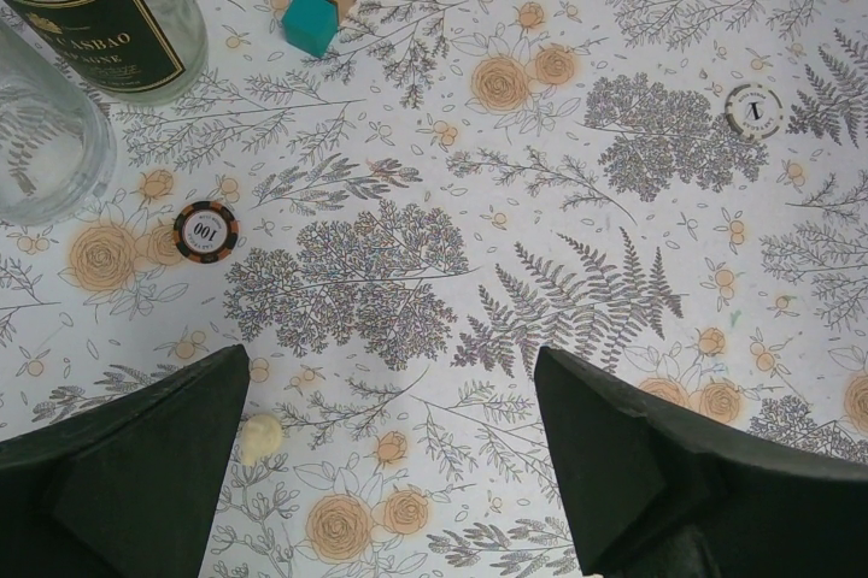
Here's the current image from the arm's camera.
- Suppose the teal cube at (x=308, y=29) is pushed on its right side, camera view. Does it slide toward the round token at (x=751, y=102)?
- No
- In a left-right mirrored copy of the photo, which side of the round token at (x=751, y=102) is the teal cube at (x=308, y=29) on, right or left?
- Right
